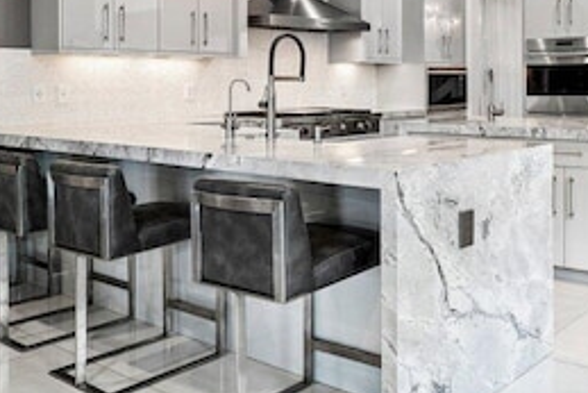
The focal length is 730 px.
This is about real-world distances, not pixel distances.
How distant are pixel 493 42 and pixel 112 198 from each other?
5.50 m

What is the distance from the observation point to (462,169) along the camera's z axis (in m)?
2.45

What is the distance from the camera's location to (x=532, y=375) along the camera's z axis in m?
2.89

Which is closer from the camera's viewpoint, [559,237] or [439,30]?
[559,237]

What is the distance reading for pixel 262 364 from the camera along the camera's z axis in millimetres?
3184

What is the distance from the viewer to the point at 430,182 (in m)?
2.33

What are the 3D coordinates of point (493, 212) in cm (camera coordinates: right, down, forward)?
(74, 6, 263)

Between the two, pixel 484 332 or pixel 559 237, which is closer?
pixel 484 332

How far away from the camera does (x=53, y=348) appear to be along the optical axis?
350cm

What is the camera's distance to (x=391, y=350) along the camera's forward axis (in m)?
2.31

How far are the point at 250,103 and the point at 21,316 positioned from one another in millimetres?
2877

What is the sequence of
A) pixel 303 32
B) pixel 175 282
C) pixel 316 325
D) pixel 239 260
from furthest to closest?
pixel 303 32 → pixel 175 282 → pixel 316 325 → pixel 239 260

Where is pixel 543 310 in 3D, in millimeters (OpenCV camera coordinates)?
(1045, 469, 3000)

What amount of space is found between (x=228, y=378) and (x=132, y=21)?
8.87 feet

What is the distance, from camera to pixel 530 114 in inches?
250

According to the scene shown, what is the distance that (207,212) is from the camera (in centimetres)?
241

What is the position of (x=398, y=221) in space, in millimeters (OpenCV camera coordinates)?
(324, 72, 2224)

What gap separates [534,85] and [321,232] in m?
4.26

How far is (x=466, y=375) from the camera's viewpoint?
2.59 metres

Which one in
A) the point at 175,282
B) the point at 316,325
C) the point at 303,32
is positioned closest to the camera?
the point at 316,325

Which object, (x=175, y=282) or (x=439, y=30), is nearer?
(x=175, y=282)

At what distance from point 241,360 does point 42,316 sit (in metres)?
1.87

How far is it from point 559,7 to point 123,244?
4563 millimetres
